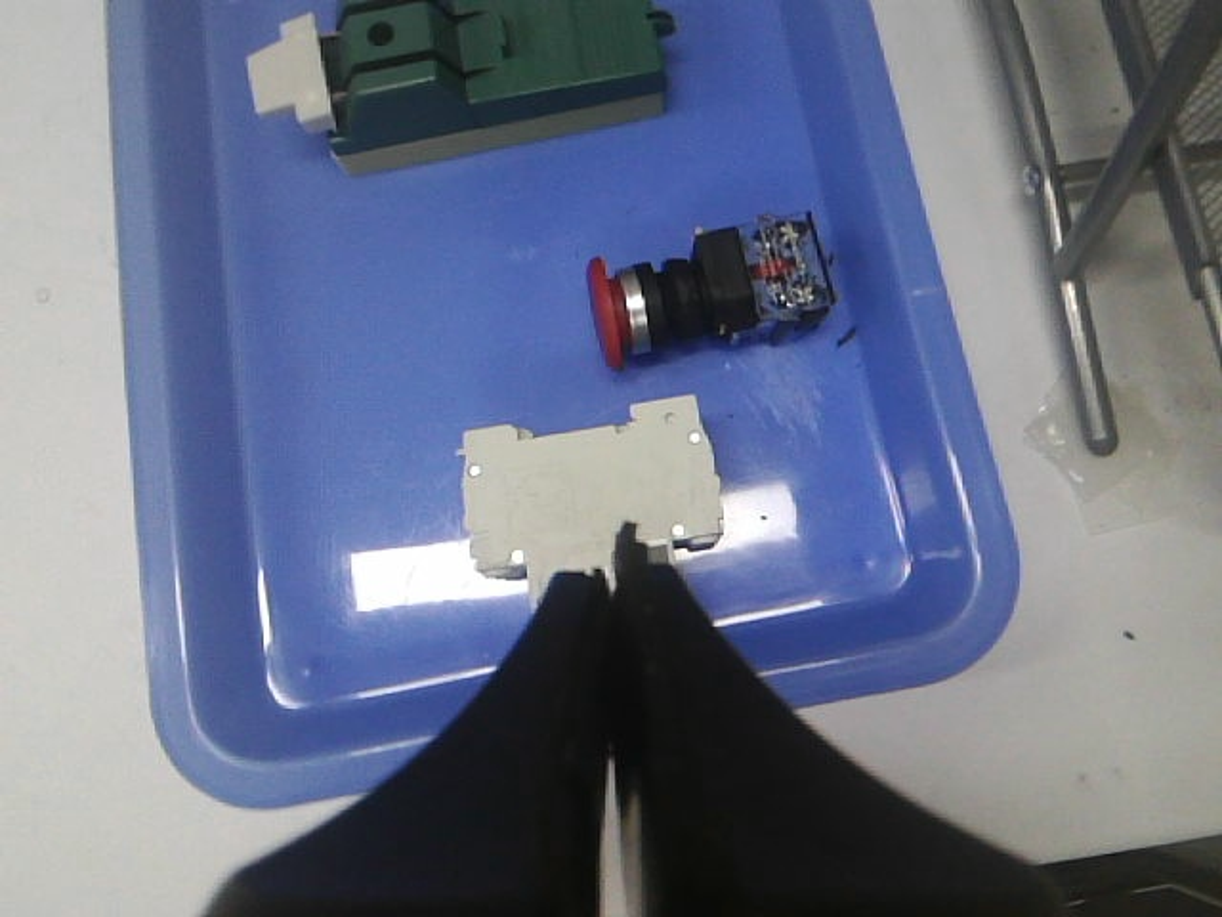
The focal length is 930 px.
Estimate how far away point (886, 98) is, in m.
0.308
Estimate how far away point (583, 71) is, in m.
0.316
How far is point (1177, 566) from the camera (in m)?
0.302
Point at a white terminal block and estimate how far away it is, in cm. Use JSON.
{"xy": [548, 501], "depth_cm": 27.8}
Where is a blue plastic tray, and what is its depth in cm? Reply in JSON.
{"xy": [329, 323], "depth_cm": 33.3}
